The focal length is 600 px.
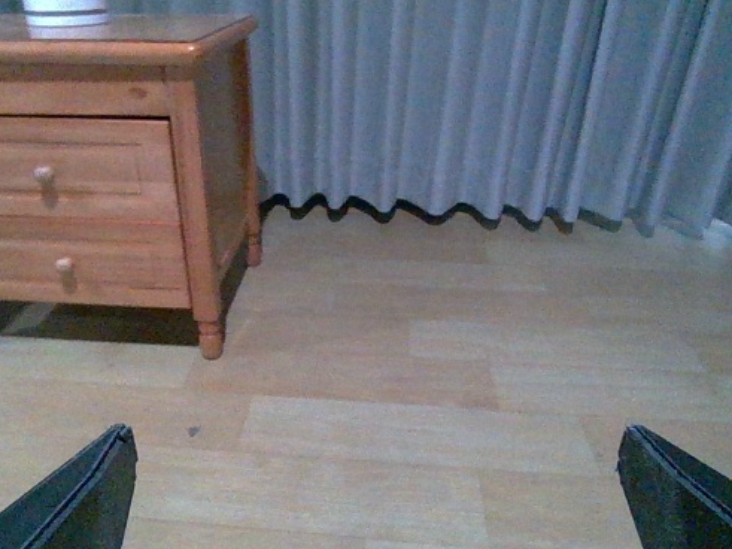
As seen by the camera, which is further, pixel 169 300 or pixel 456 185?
pixel 456 185

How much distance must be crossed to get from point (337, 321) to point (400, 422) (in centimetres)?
29.6

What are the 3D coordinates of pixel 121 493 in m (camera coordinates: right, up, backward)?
(-0.039, -0.035, -0.090)

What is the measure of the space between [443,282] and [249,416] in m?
0.560

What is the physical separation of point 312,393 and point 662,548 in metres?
0.866

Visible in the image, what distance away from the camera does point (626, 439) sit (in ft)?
0.331

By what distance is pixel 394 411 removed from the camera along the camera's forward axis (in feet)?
2.958

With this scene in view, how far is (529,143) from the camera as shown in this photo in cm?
133.2

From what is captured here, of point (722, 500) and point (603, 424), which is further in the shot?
point (603, 424)

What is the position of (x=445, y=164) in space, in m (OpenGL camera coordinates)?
(0.173, 0.242, -1.352)

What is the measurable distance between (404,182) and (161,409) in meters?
0.767

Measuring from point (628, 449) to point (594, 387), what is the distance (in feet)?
3.099

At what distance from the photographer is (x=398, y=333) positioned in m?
1.101

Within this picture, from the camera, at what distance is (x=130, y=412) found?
0.863 metres

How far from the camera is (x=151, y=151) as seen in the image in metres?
0.809

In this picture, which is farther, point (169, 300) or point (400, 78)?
point (400, 78)

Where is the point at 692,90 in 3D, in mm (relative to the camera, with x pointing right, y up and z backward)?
(644, 363, -1239)

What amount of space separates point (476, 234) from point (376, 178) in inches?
11.52

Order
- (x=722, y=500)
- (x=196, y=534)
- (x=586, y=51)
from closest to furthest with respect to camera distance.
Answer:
(x=722, y=500) → (x=196, y=534) → (x=586, y=51)

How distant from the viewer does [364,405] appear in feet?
2.995

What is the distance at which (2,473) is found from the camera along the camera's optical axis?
0.732 meters

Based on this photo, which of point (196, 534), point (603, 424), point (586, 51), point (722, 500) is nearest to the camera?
point (722, 500)

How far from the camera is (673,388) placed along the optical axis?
977mm
